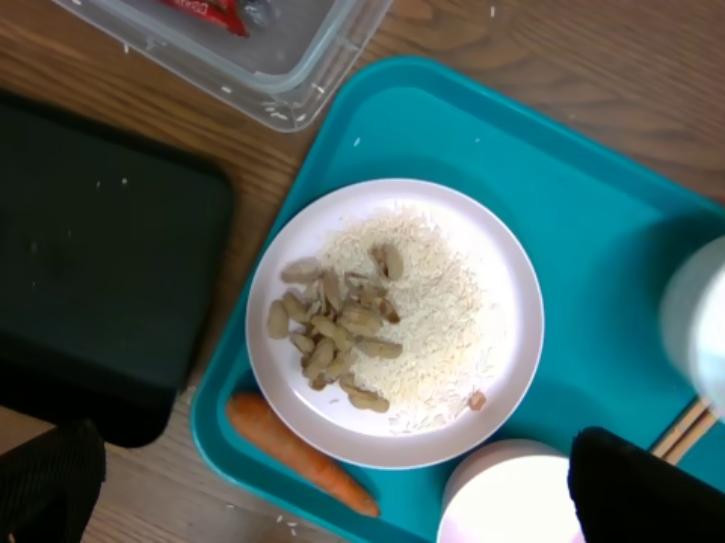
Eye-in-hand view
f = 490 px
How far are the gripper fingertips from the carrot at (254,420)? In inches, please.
9.1 inches
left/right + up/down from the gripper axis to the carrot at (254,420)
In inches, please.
Left by 2.1 inches; down by 5.9 inches
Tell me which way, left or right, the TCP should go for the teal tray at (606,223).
Right
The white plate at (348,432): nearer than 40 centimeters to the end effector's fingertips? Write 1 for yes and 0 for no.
1
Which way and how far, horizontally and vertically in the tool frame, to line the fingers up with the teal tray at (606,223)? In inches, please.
Right by 6.8 inches; down by 1.5 inches
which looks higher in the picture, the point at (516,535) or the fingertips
The fingertips
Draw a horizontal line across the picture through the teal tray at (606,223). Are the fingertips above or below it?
Below
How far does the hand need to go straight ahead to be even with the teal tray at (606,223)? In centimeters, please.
22.7 centimeters
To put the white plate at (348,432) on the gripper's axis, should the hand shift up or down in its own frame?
Down
